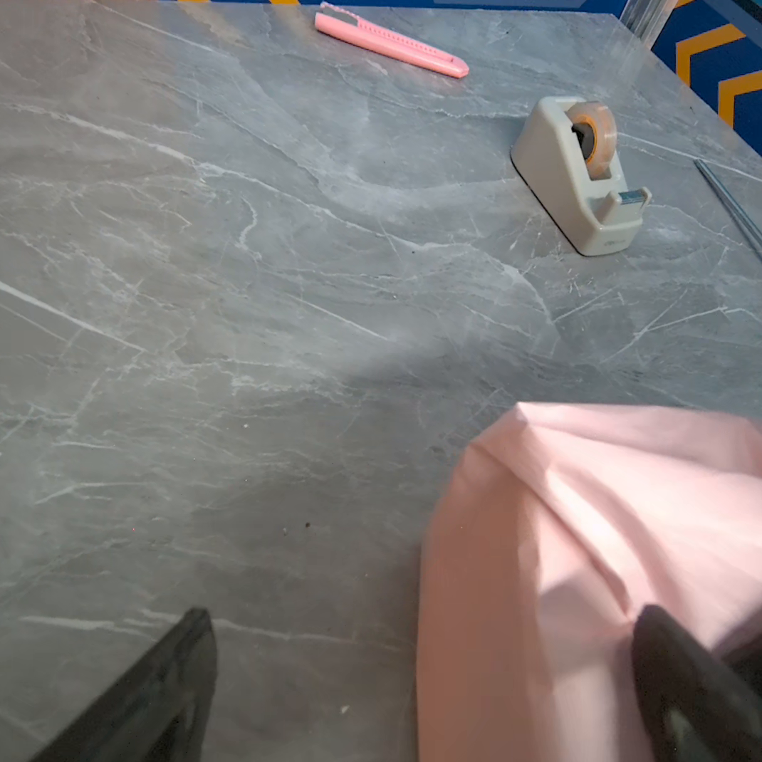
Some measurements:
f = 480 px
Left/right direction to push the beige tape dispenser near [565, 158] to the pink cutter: left.
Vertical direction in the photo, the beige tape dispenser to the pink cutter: up.
